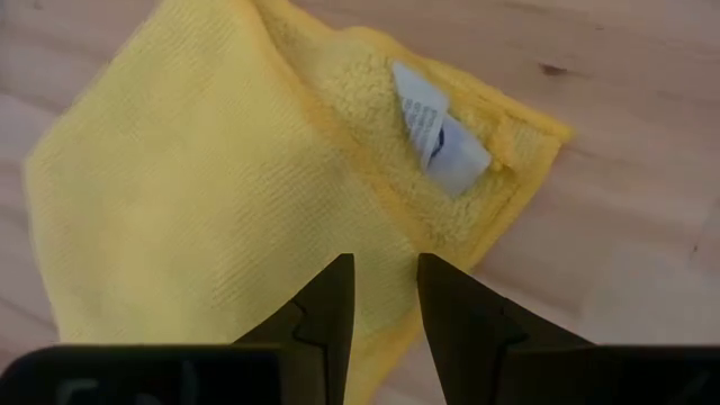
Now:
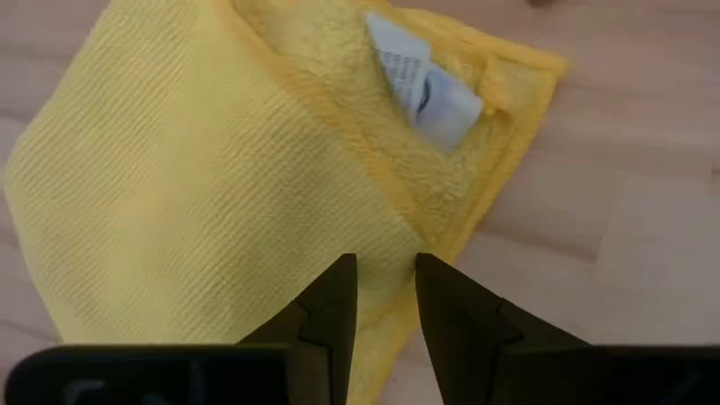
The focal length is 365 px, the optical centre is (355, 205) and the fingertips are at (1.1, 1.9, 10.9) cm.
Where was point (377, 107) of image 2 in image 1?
[392, 147]
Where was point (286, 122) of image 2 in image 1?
[306, 149]
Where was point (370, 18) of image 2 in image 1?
[396, 66]
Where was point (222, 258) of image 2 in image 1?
[231, 267]
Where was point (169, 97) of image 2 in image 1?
[198, 112]
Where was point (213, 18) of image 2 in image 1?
[249, 41]
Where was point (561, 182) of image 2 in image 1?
[555, 240]
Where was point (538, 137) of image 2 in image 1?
[538, 195]
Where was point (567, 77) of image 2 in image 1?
[571, 143]
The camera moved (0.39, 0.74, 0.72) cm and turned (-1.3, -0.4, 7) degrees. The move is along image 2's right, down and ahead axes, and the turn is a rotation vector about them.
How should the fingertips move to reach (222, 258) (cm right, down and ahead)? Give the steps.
In image 1: (231, 267)
Lens distortion: small
Without the rotation = (231, 267) rotated by (1.3, 0.4, -7) degrees = (242, 273)
Disparity in x = 242 − 222 = 20 px
Pixels from centre = 242 − 355 = -113 px
Depth = (focal length × move right − pixels from centre × move ahead) / disparity = (365 × 0.39 − (-113) × 0.72) / 20 = (142.35 − (-81.36)) / 20 = 223.71 / 20 = 11.2 cm
Right of the camera = (x − centre x) × depth / focal length = (222 − 355) × 11.2 / 365 = -4.1 cm
Down from the camera = (y − centre y) × depth / focal length = (258 − 205) × 11.2 / 365 = 1.6 cm
From the fingertips = (right, down, depth) − fingertips = (-4.1, 1.6, 11.2) − (1.1, 1.9, 10.9) = (-5.2, -0.3, 0.3) cm
Between the fingers? no
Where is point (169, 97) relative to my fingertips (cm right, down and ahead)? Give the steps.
In image 1: (198, 112)
Lens distortion: small
Without the rotation = (198, 112) rotated by (1.3, 0.4, -7) degrees = (189, 123)
Disparity in y = 123 − 97 = 26 px
Pixels from centre = 123 − 205 = -82 px
Depth = (focal length × move down − pixels from centre × move ahead) / disparity = (365 × 0.74 − (-82) × 0.72) / 26 = (270.1 − (-59.04)) / 26 = 329.14 / 26 = 12.7 cm
Right of the camera = (x − centre x) × depth / focal length = (169 − 355) × 12.7 / 365 = -6.5 cm
Down from the camera = (y − centre y) × depth / focal length = (97 − 205) × 12.7 / 365 = -3.8 cm
From the fingertips = (right, down, depth) − fingertips = (-6.5, -3.8, 12.7) − (1.1, 1.9, 10.9) = (-7.6, -5.7, 1.8) cm
Between the fingers? no
